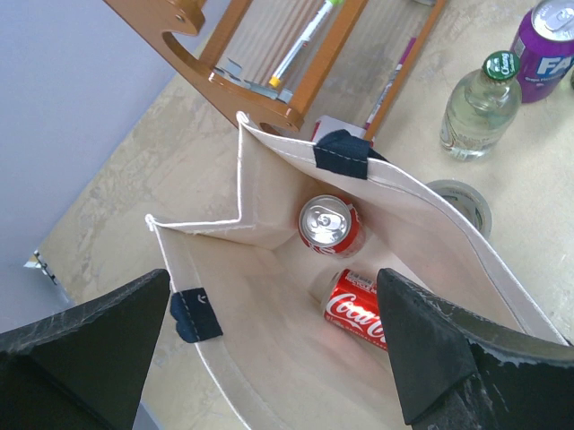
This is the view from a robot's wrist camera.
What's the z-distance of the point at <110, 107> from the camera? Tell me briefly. The range from the camera to the point at <110, 107> is 22.0 inches.
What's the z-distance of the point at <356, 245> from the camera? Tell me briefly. The range from the camera to the point at <356, 245> is 15.9 inches.
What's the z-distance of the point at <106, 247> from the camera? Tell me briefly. The range from the camera to the point at <106, 247> is 22.7 inches.
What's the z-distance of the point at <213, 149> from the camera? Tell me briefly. The range from the camera to the point at <213, 149> is 21.6 inches.
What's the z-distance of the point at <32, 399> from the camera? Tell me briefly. The range from the camera to the point at <32, 399> is 2.7 inches.
